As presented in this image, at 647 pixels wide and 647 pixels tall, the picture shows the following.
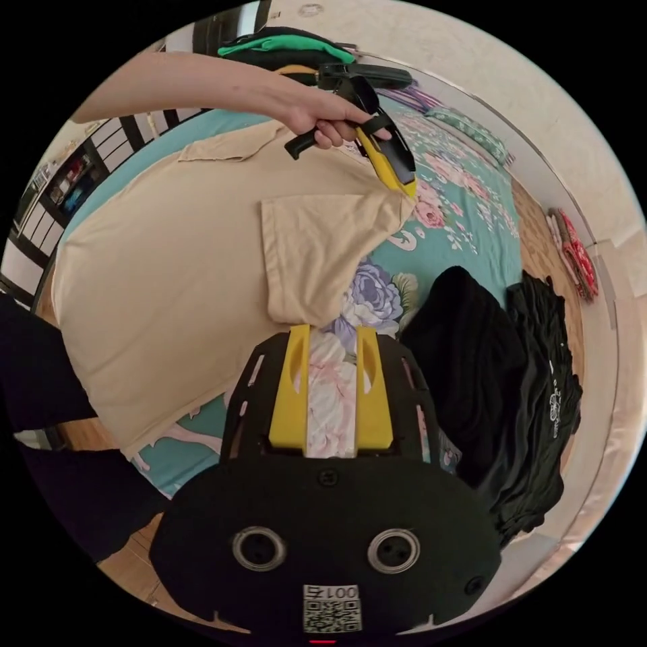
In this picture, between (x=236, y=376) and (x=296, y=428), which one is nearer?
(x=296, y=428)

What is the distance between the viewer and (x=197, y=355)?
0.18 metres

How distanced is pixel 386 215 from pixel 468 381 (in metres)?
0.27

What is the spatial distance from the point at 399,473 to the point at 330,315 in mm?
180

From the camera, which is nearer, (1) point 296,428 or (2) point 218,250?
(1) point 296,428

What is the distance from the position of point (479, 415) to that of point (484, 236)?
0.42m

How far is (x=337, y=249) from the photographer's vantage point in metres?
0.24

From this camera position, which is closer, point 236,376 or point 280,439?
point 280,439

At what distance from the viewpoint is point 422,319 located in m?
0.22

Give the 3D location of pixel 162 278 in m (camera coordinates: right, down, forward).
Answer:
(-0.215, -0.067, 0.189)

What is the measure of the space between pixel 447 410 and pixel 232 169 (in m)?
0.50

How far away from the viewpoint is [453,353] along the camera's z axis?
180 millimetres

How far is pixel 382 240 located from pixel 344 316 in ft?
0.45

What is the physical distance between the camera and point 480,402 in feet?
0.53

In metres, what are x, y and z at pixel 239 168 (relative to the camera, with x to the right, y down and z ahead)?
(-0.160, -0.301, 0.254)

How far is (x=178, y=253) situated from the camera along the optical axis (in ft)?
0.66

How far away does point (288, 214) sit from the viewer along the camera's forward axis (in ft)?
0.78

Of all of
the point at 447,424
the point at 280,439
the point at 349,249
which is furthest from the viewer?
the point at 349,249

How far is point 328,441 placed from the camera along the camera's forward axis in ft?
0.60

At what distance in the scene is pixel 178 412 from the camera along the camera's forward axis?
0.16 meters

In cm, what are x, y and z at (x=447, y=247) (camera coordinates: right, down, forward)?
(22.3, -15.0, 28.4)

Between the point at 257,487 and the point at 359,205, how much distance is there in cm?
34.3

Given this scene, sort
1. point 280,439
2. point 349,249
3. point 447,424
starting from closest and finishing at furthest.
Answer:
point 280,439 < point 447,424 < point 349,249
